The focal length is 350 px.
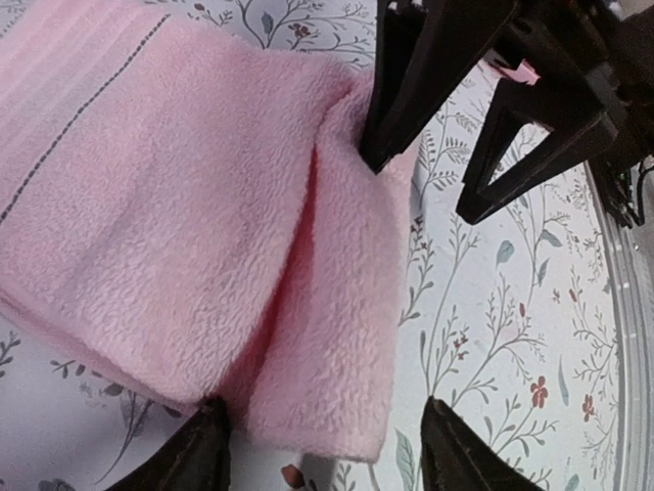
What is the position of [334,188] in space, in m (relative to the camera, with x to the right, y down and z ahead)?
(0.003, -0.016, 0.107)

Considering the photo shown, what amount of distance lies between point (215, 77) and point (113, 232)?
0.082 meters

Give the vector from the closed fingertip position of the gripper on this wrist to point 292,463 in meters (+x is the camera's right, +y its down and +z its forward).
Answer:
(-0.011, 0.023, 0.006)

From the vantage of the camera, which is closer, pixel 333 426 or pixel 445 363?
pixel 333 426

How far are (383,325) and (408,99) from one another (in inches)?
2.72

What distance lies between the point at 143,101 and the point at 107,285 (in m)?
0.077

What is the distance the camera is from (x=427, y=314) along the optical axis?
5.74 inches

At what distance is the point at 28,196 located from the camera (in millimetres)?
85

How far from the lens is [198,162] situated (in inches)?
4.59

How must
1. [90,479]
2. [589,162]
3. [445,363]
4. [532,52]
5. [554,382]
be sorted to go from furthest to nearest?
[589,162], [554,382], [445,363], [532,52], [90,479]

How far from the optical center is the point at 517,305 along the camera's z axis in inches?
6.77

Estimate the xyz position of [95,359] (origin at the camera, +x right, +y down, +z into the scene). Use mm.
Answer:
(-68, 35, 84)

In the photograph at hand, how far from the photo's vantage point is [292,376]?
3.27 inches

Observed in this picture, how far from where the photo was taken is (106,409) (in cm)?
8.5

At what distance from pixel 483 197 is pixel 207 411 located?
134 millimetres

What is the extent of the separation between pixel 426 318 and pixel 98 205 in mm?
135

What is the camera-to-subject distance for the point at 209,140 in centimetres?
12.2

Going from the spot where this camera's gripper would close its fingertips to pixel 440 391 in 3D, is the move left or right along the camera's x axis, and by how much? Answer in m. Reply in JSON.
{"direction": "right", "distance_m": 0.049}

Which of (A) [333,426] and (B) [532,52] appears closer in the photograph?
(A) [333,426]

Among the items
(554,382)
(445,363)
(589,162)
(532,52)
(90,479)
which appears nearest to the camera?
(90,479)

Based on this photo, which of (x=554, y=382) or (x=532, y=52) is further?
(x=554, y=382)

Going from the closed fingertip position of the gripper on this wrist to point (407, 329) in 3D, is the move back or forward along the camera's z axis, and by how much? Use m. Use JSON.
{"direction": "forward", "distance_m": 0.045}

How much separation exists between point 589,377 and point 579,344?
2.5cm

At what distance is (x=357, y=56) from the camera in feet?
0.696

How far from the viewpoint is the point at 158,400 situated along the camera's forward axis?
9.2 centimetres

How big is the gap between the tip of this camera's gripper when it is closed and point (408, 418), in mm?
47

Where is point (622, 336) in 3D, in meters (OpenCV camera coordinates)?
(0.257, 0.082, 0.216)
